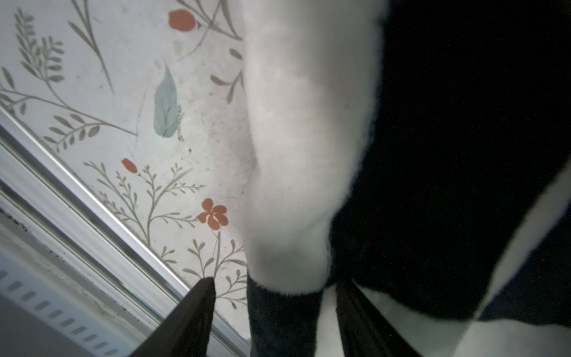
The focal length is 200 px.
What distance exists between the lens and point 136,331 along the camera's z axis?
0.532 ft

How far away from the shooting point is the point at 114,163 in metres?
0.11

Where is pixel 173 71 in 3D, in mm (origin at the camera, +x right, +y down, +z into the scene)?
(-46, -43, 89)

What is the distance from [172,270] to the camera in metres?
0.14

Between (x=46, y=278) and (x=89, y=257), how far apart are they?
4.3 centimetres

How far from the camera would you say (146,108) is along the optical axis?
0.311 ft

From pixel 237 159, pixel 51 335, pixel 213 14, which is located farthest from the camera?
pixel 51 335

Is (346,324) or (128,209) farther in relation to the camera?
(128,209)

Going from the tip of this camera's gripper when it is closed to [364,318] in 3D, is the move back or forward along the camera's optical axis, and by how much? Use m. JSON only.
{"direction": "back", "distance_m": 0.027}

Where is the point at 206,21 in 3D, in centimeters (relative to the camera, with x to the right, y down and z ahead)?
(-2.9, -5.8, 8.1)

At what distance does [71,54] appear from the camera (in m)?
0.09

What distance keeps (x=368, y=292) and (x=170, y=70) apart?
5.09 inches

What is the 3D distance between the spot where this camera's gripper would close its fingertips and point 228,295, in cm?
6.8

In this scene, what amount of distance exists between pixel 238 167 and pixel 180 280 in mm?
93

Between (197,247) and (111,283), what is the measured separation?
0.243 ft

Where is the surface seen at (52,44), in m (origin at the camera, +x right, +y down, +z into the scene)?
(-0.097, -0.053, 0.086)

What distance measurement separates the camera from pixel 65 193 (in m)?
0.12

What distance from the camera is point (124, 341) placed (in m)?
0.17

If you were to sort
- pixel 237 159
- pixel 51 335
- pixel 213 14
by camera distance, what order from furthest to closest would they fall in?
pixel 51 335
pixel 237 159
pixel 213 14

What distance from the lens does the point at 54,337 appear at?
16.7 cm

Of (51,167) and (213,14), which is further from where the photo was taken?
(51,167)

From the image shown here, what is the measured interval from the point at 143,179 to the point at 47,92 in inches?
2.12

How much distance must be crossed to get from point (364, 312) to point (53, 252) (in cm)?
19.0

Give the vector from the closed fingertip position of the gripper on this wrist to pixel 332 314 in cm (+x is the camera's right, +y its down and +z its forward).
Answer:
(2.5, 1.1, 0.0)

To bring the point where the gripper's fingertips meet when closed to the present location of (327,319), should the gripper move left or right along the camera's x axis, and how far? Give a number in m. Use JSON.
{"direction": "right", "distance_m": 0.023}

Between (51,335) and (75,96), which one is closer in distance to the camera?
(75,96)

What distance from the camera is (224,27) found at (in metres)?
0.08
